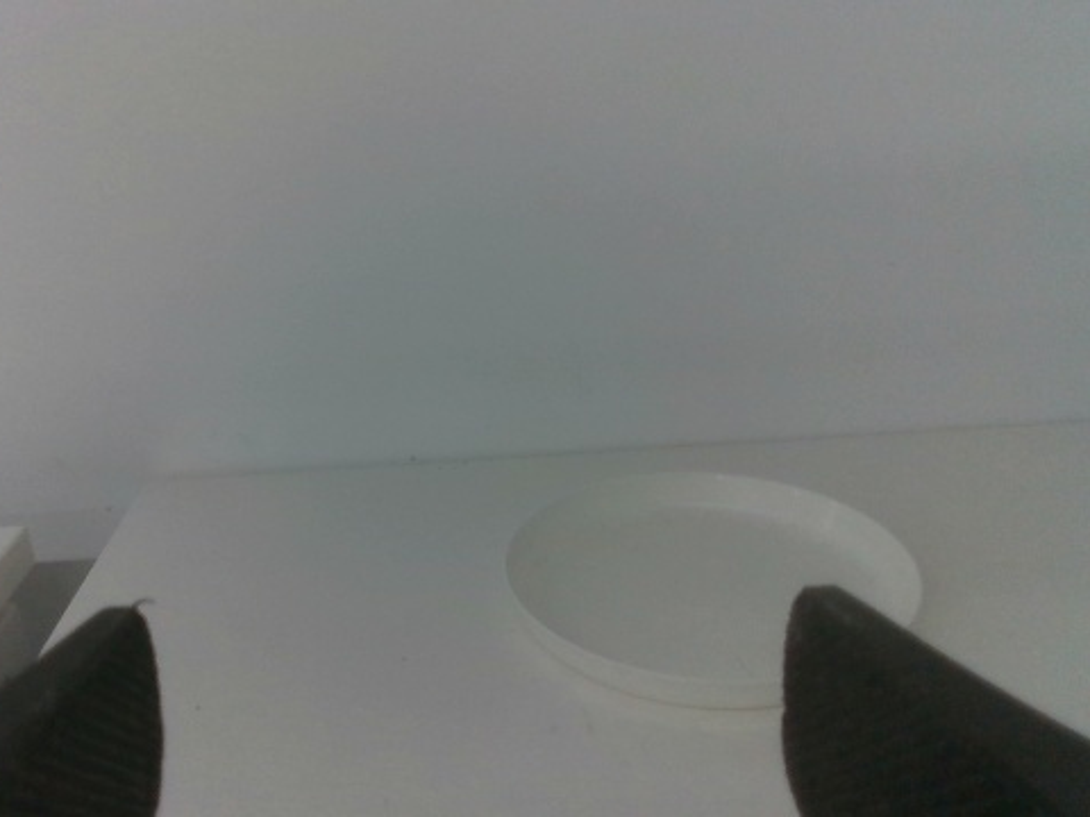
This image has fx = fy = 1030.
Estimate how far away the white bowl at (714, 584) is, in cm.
45.1
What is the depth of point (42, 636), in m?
0.559
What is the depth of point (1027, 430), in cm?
62.3
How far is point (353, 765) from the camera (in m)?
0.392
